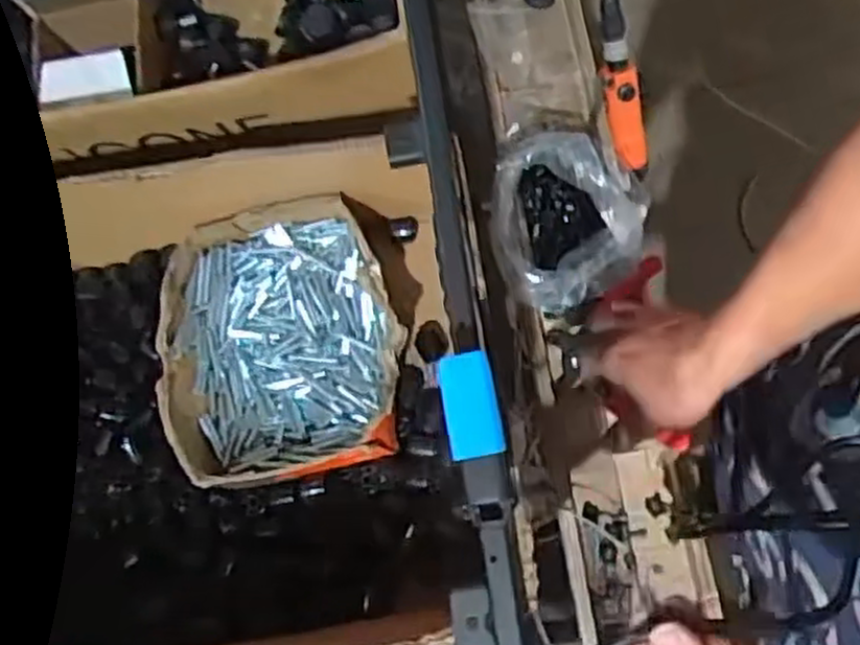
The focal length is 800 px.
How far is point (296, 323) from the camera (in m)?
0.553
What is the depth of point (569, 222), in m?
0.735
